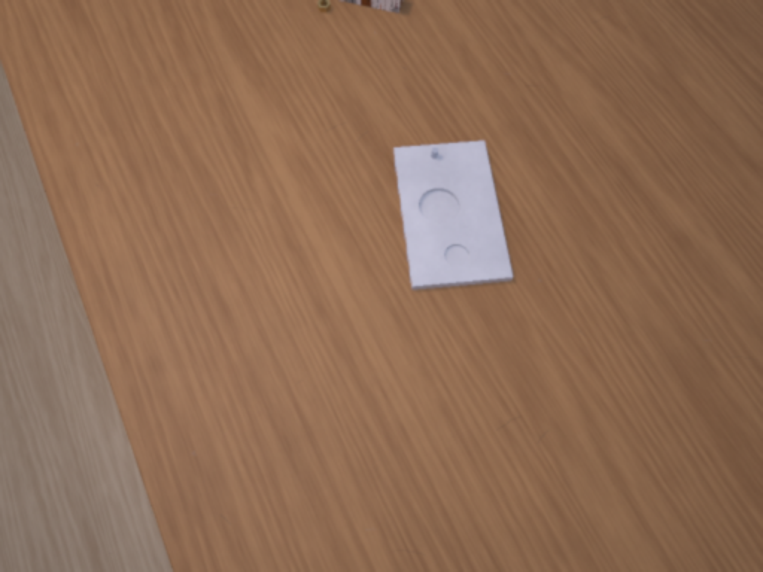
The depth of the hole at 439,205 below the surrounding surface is 0.5 cm.
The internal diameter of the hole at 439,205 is 3.8 cm.
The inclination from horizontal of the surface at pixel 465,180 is 0 deg.
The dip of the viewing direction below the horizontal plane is 68 deg.
